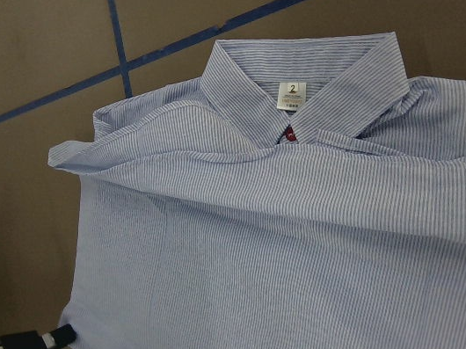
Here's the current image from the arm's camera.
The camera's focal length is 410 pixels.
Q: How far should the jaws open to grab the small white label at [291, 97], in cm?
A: 2.3 cm
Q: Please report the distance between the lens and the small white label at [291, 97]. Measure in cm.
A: 34.3 cm
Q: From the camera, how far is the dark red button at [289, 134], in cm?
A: 34.5 cm
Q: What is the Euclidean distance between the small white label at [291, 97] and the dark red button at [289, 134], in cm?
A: 3.1 cm
